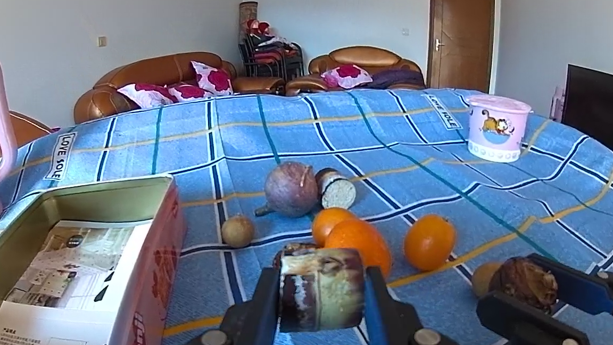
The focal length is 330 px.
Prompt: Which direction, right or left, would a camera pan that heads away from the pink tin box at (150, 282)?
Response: right

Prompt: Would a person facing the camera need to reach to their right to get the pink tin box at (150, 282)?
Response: yes

